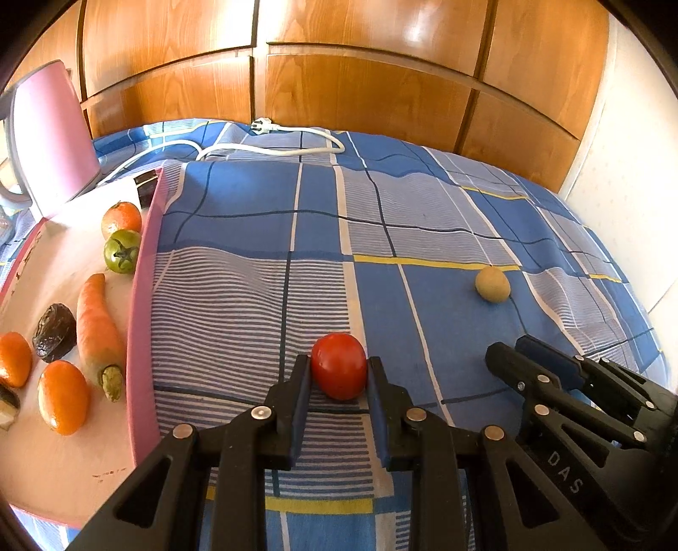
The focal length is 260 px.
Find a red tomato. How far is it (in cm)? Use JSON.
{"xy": [339, 371], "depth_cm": 10.7}
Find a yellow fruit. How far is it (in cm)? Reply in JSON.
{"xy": [491, 285], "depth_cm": 16.2}
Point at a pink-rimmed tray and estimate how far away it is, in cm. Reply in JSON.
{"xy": [141, 296], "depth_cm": 11.6}
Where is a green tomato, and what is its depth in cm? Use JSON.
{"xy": [122, 250], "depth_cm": 12.5}
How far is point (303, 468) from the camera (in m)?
0.091
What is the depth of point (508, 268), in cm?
19.9
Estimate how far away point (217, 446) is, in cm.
6.4
